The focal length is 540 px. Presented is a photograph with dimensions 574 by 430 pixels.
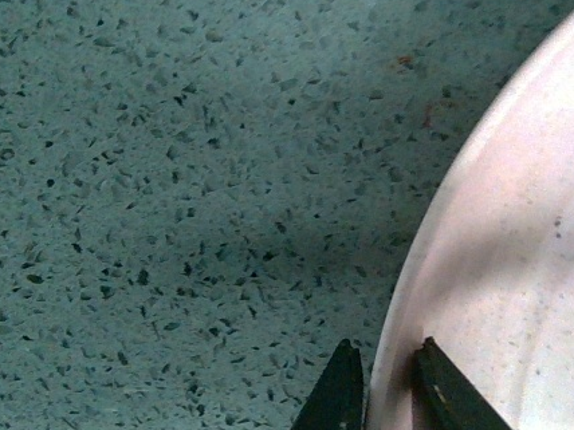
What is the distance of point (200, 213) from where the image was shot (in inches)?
4.47

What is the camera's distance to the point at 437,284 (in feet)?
0.317

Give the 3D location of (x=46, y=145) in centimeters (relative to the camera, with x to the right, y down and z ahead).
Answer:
(-4.9, -1.4, 11.5)

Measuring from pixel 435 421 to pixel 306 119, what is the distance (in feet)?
0.211

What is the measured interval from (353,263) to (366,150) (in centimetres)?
2.4

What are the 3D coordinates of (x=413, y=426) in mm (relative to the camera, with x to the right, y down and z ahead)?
(22, 38, 91)

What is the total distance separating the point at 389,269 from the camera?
0.366 ft

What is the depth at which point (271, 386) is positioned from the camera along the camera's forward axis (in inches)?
4.43

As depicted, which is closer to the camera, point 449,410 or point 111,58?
point 449,410

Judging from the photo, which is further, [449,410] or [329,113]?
[329,113]

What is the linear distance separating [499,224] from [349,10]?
54 millimetres

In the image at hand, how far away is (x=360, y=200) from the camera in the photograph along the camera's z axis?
112 mm

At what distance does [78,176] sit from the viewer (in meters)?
0.115

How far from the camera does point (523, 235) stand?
0.105 meters

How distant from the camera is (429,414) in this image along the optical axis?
80 millimetres

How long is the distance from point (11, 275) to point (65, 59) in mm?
46

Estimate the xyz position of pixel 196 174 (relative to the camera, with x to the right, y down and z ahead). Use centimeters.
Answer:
(-1.8, -0.8, 11.4)

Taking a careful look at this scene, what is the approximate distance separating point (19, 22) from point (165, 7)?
0.030 meters

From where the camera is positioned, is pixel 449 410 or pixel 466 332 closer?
pixel 449 410

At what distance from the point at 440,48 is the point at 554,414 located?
0.081 meters

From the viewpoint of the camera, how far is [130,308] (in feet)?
0.374
